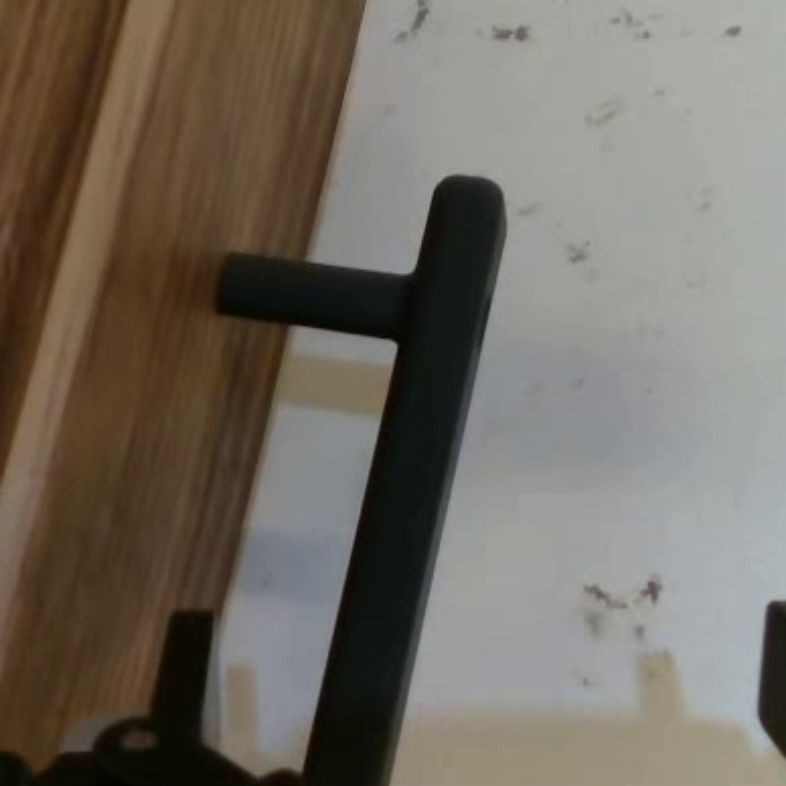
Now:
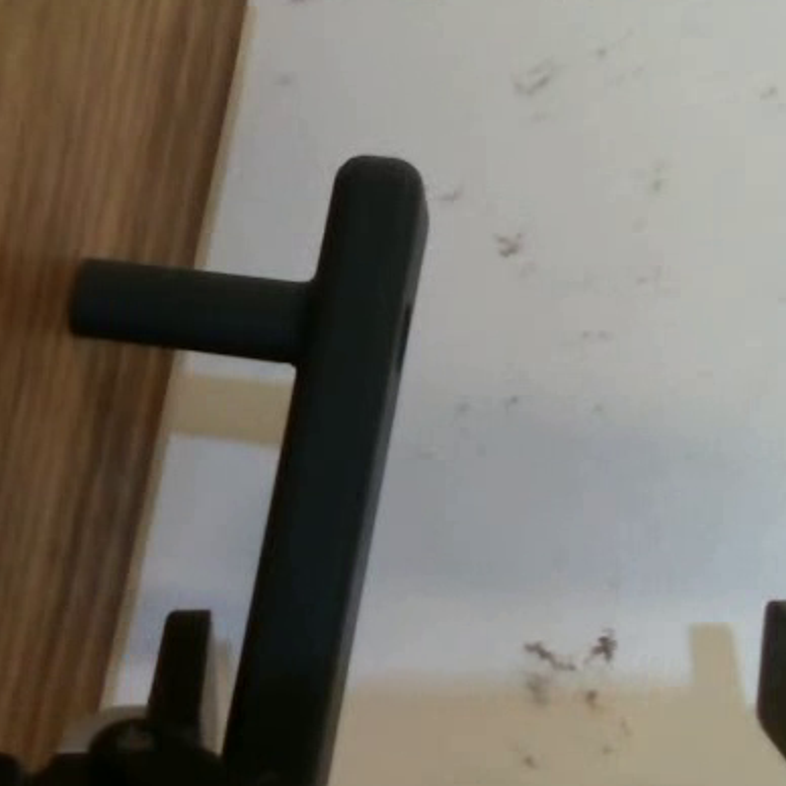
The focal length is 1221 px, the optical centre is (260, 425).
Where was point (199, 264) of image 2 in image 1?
[312, 259]
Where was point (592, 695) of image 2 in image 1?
[641, 630]
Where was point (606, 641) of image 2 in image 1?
[653, 584]
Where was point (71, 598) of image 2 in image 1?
[206, 531]
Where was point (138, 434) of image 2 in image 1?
[259, 402]
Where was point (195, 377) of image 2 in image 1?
[305, 357]
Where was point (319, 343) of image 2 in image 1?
[416, 328]
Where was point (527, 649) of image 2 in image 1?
[586, 589]
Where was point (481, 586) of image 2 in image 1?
[543, 535]
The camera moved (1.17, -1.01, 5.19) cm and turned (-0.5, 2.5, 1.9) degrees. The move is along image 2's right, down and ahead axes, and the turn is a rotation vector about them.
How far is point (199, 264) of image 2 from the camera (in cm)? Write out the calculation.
In image 1: (312, 259)
Lens distortion: small
Without the rotation = (312, 259) rotated by (0.5, -2.5, -1.9) degrees = (253, 248)
Parallax in x = 253 - 199 = 54 px
Pixels from centre = 253 - 260 = -7 px
Depth = (focal length * move right - pixels from centre * move ahead) / parallax = (1221 * 1.17 - (-7) * 5.19) / 54 = (1428.57 - (-36.33)) / 54 = 1464.9 / 54 = 27.1 cm
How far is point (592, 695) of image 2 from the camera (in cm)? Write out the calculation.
In image 1: (641, 630)
Lens distortion: small
Without the rotation = (641, 630) rotated by (0.5, -2.5, -1.9) degrees = (589, 605)
Parallax in y = 605 - 695 = -90 px
Pixels from centre = 605 - 425 = 180 px
Depth = (focal length * move down - pixels from centre * move ahead) / parallax = (1221 * (-1.01) - 180 * 5.19) / (-90) = (-1233.21 - 934.2) / (-90) = -2167.41 / (-90) = 24.1 cm
